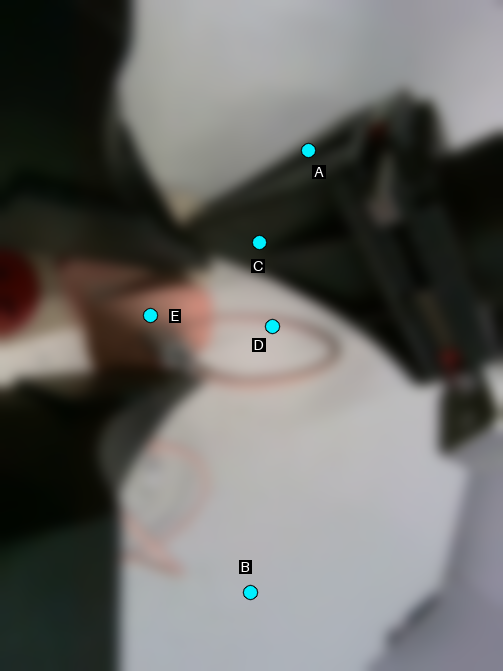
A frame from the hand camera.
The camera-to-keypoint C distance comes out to 15.7 centimetres.
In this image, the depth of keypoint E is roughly 12.7 centimetres.
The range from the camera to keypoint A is 15.0 centimetres.
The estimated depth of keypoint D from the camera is 23.3 centimetres.
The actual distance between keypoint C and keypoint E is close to 5.4 centimetres.
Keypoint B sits 29.3 centimetres from the camera.
